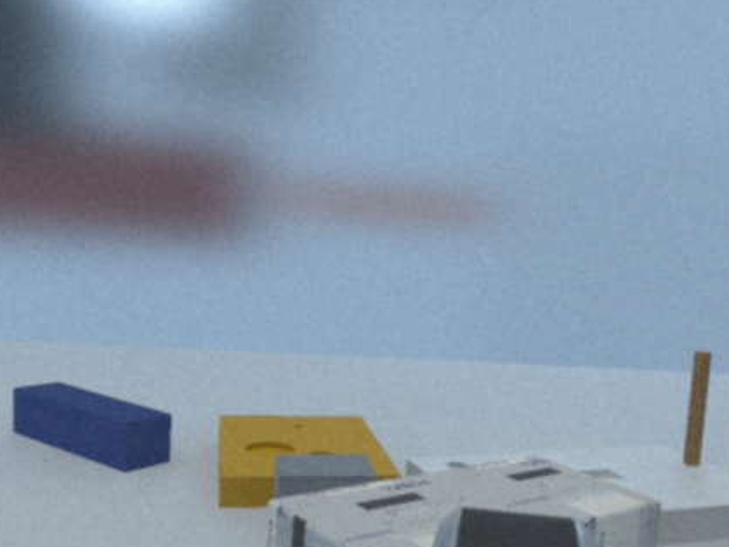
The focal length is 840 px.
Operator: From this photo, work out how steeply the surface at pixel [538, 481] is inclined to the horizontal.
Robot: 0 degrees
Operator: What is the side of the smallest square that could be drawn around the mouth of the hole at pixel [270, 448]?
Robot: 2.7cm
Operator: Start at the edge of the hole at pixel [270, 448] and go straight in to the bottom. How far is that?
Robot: 0.4cm
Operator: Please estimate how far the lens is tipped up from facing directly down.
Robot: 86 degrees
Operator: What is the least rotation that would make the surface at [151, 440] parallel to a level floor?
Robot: 90 degrees
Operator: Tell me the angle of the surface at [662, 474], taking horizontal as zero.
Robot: 0 degrees
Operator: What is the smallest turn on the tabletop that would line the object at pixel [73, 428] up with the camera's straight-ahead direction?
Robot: 51 degrees
